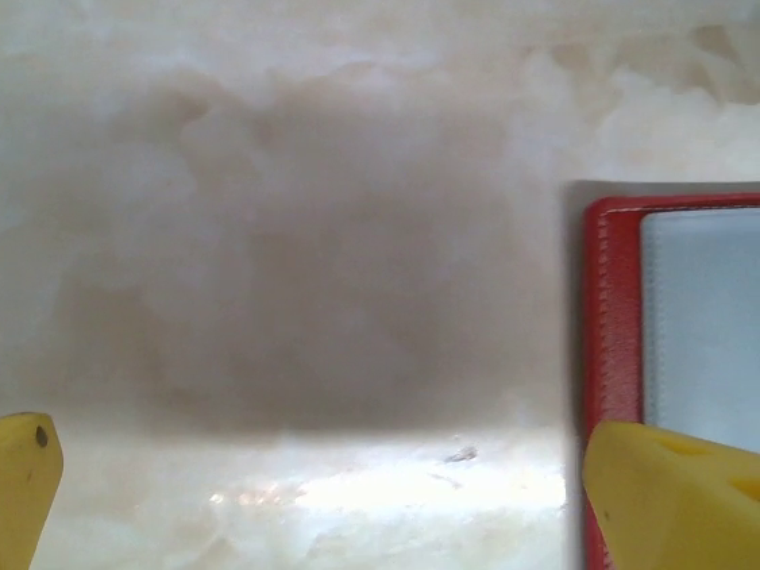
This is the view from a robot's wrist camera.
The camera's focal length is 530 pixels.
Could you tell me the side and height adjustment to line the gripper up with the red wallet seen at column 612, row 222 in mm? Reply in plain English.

The in-plane displacement between the gripper axis and the red wallet seen at column 612, row 222 amounts to 70 millimeters to the right and 21 millimeters up.

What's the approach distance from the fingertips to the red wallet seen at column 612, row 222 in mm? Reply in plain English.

Along the tool axis, the red wallet seen at column 612, row 222 sits beyond the tool tip by 50 millimeters.

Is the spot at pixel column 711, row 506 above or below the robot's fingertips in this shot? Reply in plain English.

In the shot, the spot at pixel column 711, row 506 is below the robot's fingertips.

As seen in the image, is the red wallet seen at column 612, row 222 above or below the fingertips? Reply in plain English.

In the image, the red wallet seen at column 612, row 222 is above the fingertips.

